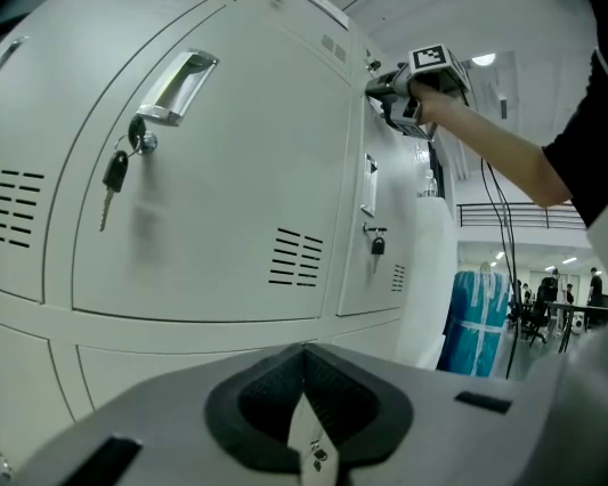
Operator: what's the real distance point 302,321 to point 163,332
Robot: About 15.0 centimetres
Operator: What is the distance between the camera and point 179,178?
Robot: About 12.3 centimetres
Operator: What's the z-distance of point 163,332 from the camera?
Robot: About 10.8 centimetres
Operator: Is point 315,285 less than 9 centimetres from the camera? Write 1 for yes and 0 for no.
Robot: 0
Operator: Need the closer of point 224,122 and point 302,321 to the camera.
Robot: Point 224,122
